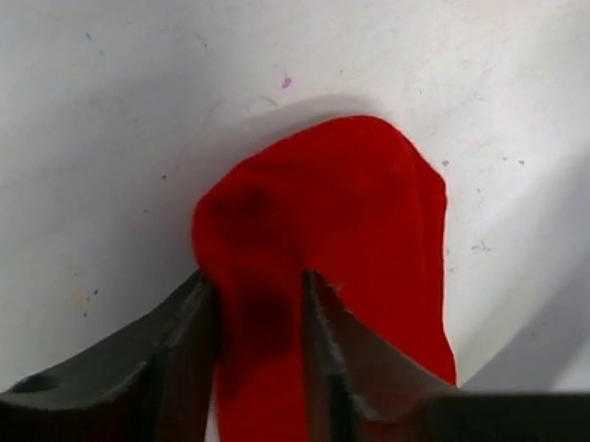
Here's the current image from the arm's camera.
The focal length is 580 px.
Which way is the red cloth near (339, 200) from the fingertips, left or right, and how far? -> 0.9 inches to the right
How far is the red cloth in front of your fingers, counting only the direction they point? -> 0.9 inches
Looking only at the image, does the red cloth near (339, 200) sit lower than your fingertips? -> no
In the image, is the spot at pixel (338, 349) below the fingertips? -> yes
